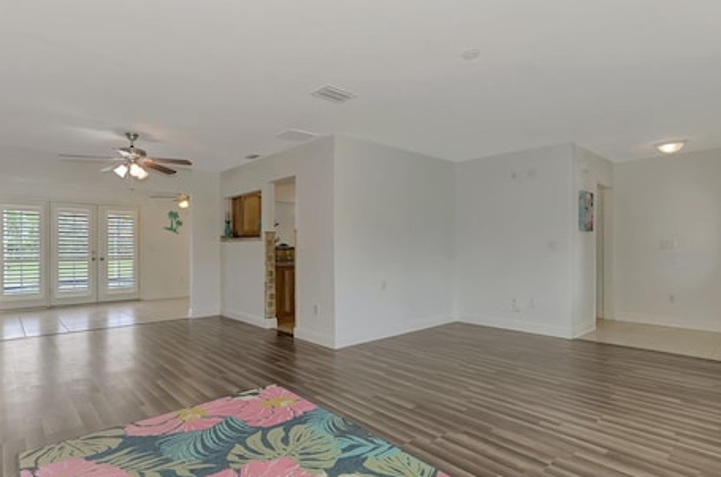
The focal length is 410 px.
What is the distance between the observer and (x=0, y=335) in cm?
571

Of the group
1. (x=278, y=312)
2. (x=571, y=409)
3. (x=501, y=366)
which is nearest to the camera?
(x=571, y=409)

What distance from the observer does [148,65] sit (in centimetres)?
302

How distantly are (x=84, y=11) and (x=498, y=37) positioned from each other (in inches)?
98.5

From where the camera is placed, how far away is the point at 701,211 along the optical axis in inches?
239

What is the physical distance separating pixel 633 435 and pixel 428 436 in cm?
134

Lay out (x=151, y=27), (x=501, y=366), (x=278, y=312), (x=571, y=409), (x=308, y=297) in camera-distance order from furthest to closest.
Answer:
(x=278, y=312)
(x=308, y=297)
(x=501, y=366)
(x=571, y=409)
(x=151, y=27)

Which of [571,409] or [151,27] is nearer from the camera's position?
[151,27]

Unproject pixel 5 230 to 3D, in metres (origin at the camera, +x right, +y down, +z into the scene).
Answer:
(-7.04, -0.16, 7.93)

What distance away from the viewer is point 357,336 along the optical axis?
524 centimetres

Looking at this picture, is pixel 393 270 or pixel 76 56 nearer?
pixel 76 56

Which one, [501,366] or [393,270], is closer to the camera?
[501,366]

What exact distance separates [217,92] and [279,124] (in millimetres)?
1046

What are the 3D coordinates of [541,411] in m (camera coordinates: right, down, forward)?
(1.35, 1.30, 3.11)

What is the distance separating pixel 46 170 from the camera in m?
5.82

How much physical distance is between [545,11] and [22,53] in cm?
344

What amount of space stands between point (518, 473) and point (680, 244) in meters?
5.70

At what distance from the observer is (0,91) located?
3.50 metres

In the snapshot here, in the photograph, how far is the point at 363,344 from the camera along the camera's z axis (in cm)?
517

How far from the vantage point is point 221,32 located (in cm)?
258

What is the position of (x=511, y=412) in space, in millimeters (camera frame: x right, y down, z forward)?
(1116, 1299, 3078)

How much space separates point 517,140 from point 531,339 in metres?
2.63

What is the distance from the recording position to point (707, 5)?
238 centimetres
